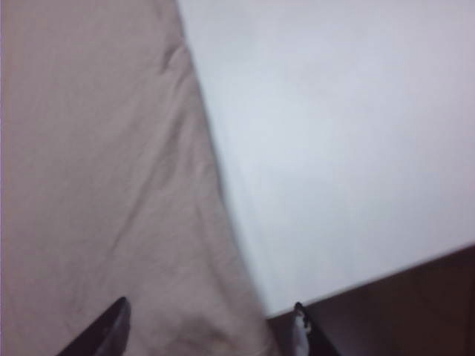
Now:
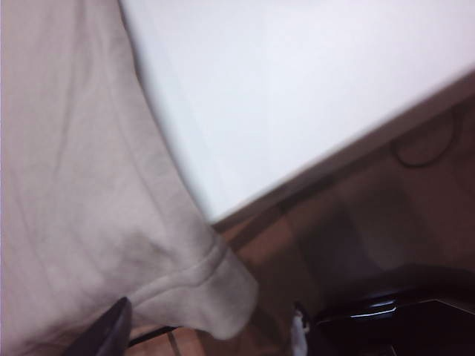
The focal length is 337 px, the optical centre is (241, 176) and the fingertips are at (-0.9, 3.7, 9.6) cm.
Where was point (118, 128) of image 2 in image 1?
[192, 227]
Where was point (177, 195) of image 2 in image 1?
[248, 293]
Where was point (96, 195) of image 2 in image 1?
[155, 278]
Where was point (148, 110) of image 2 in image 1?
[226, 221]
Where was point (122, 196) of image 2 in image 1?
[186, 283]
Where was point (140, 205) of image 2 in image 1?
[205, 294]
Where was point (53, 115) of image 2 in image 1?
[121, 202]
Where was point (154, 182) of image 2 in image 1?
[230, 280]
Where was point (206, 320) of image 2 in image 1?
out of view
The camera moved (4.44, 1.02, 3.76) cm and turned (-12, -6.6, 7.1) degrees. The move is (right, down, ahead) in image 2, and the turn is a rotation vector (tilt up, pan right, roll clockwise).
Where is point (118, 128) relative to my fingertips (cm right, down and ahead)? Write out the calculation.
Same point in image 1: (192, 227)
Lens distortion: small
Corrected for the turn = (192, 227) rotated by (12, 6.6, -7.1) degrees = (234, 159)
Disparity in x = 234 - 118 = 116 px
Pixels from centre = 234 - 241 = -7 px
Depth = (focal length · move right - pixels from centre · move ahead) / disparity = (337 · 4.44 - (-7) · 3.76) / 116 = (1496.28 - (-26.32)) / 116 = 1522.6 / 116 = 13.1 cm
Right of the camera = (x - centre x) · depth / focal length = (118 - 241) · 13.1 / 337 = -4.8 cm
Down from the camera = (y - centre y) · depth / focal length = (128 - 176) · 13.1 / 337 = -1.9 cm
Offset = (right, down, depth) - fingertips = (-4.8, -1.9, 13.1) - (-0.9, 3.7, 9.6) = (-3.9, -5.6, 3.5) cm
Is that point where the fingertips would close? no
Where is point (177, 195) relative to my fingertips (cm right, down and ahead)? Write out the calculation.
Same point in image 1: (248, 293)
Lens distortion: small
Corrected for the turn = (248, 293) rotated by (12, 6.6, -7.1) degrees = (296, 215)
Disparity in x = 296 - 177 = 119 px
Pixels from centre = 296 - 241 = 55 px
Depth = (focal length · move right - pixels from centre · move ahead) / disparity = (337 · 4.44 - 55 · 3.76) / 119 = (1496.28 - 206.8) / 119 = 1289.48 / 119 = 10.8 cm
Right of the camera = (x - centre x) · depth / focal length = (177 - 241) · 10.8 / 337 = -2.1 cm
Down from the camera = (y - centre y) · depth / focal length = (195 - 176) · 10.8 / 337 = 0.6 cm
Offset = (right, down, depth) - fingertips = (-2.1, 0.6, 10.8) - (-0.9, 3.7, 9.6) = (-1.2, -3.1, 1.2) cm
Is that point where the fingertips would close? no
